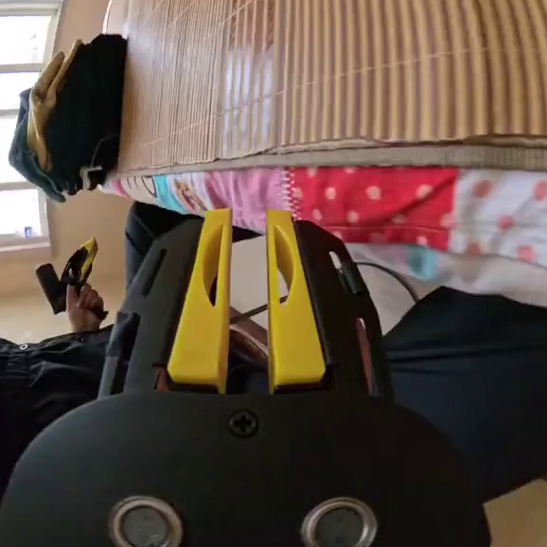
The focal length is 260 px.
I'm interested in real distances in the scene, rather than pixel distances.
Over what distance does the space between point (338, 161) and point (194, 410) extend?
0.14 metres

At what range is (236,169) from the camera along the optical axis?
0.715ft

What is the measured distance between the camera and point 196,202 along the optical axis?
306 mm

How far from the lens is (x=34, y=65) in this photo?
1.06m

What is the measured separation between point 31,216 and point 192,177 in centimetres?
227.6

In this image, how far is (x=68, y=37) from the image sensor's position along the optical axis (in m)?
1.03

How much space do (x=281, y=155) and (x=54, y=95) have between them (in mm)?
812

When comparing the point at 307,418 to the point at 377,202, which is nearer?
the point at 307,418

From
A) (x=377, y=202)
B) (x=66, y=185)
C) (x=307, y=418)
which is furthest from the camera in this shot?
(x=66, y=185)

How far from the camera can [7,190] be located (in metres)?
1.34

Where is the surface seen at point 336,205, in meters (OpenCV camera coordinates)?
(0.039, -0.040, 0.155)

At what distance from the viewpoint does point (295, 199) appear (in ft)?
0.58

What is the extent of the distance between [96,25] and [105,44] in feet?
5.07

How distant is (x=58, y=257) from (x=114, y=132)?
5.833 feet

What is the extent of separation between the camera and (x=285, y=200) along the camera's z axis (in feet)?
0.60

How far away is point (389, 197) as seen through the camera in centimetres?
13.0

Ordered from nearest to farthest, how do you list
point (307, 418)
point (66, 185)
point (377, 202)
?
point (307, 418)
point (377, 202)
point (66, 185)

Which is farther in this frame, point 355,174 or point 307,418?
point 355,174

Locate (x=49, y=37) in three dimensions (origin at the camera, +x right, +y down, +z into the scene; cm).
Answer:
(-176.2, -177.9, 100.6)

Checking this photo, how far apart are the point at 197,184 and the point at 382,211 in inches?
8.50

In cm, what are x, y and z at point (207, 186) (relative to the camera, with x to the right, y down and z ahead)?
(-7.0, -9.1, 26.4)

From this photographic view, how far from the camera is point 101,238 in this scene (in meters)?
1.93
